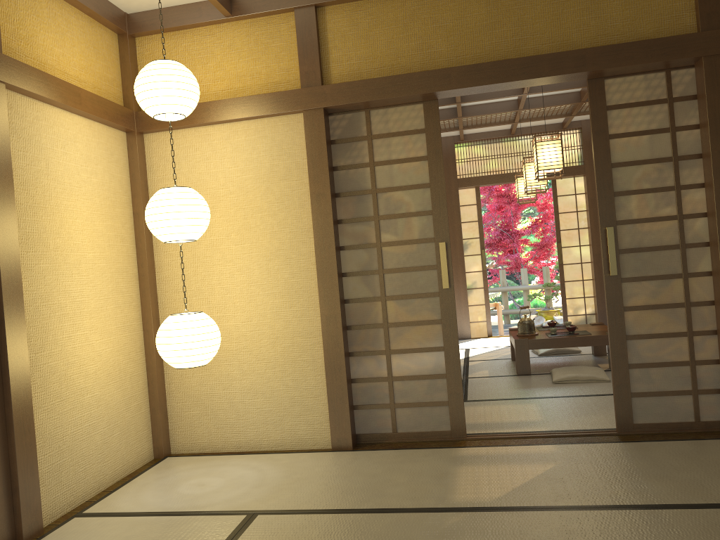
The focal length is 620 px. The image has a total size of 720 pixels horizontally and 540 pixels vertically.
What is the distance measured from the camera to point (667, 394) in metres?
3.87

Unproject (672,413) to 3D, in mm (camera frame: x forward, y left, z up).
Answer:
(3865, -1937, -891)

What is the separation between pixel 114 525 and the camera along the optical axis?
10.1 feet

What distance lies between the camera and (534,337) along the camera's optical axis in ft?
20.1

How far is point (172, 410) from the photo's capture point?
14.2 ft

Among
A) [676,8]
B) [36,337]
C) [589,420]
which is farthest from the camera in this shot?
[589,420]

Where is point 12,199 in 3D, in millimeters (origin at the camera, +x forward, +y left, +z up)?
(3064, 1708, 347)

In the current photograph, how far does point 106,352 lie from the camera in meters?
3.81

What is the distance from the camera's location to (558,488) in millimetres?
3067

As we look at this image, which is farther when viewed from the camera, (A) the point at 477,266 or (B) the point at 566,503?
(A) the point at 477,266

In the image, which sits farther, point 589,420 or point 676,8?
point 589,420

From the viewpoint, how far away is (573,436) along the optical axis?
3.93 meters

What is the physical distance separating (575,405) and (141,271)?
329cm

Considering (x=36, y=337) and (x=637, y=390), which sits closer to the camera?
(x=36, y=337)

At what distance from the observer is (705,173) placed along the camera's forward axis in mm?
3741

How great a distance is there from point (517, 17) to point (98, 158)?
2756 millimetres

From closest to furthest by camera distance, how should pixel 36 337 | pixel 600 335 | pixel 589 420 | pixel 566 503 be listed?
pixel 566 503, pixel 36 337, pixel 589 420, pixel 600 335

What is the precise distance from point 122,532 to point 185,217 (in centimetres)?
161

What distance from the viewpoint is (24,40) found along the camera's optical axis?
3326mm

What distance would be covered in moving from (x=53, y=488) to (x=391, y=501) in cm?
177

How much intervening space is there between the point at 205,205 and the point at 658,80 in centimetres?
285

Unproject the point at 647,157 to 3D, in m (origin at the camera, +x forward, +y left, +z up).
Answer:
(3.87, -1.79, 0.70)

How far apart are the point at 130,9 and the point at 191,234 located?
181cm
